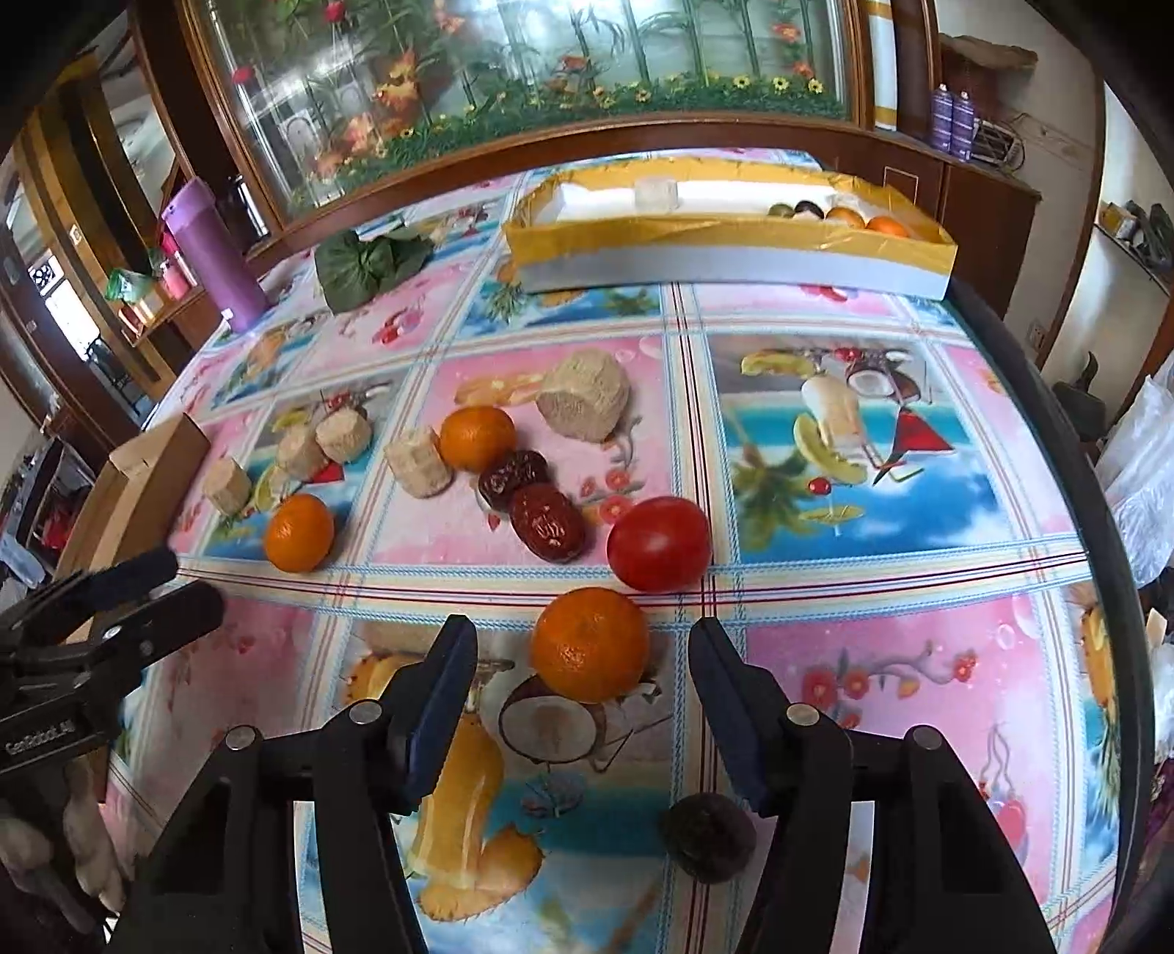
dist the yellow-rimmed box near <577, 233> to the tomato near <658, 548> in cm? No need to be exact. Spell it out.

Nineteen centimetres

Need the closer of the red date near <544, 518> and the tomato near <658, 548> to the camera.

The tomato

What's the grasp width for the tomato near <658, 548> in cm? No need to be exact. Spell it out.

Three centimetres

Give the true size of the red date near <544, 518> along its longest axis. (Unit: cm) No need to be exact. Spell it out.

Three centimetres

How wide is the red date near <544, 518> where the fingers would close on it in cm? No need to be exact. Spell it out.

Two centimetres

